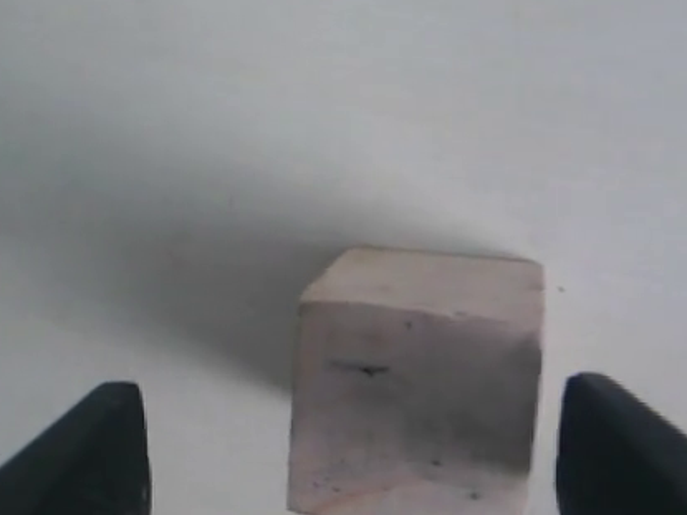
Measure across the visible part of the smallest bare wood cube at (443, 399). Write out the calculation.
Actual size ≈ 3.8 cm
Endpoints: (295, 387), (536, 407)
Size in the image = √((536 - 295)² + (407 - 387)²) = 242 px
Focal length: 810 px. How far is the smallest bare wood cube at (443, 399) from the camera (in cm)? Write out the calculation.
Distance = focal length × actual size / size in the image = 810 × 3.8 / 242 = 12.7 cm
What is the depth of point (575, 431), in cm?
10.8
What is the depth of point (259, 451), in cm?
18.3
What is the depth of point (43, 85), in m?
0.179
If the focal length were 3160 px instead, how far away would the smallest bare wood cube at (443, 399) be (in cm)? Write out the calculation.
Distance = focal length × actual size / size in the image = 3160 × 3.8 / 242 = 49.6 cm
